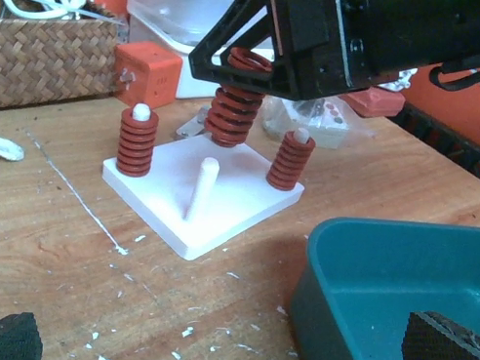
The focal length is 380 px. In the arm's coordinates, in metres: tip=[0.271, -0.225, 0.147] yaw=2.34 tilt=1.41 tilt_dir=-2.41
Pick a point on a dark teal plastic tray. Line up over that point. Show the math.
Dark teal plastic tray: pixel (375, 271)
Spot straight below the gripper: below the image
Error right in the image ≈ 0.150 m
Error up in the image ≈ 0.151 m
Image right, in the arm's axes = (cos(yaw), sin(yaw)) = (cos(2.34), sin(2.34)) = (-0.696, 0.718)
Image up, in the arm's axes = (-sin(yaw), cos(yaw)) = (-0.718, -0.696)
Move = error right × image right + error up × image up = 0.150 × (-0.696, 0.718) + 0.151 × (-0.718, -0.696) = (-0.213, 0.003) m
Target = tip + move = (0.271, -0.225) + (-0.213, 0.003) = (0.058, -0.222) m
Length of the move = √((-0.213)² + 0.003²) = 0.213 m
Lined up already (within 0.02 m)? 0.213 ≥ 0.02, so no
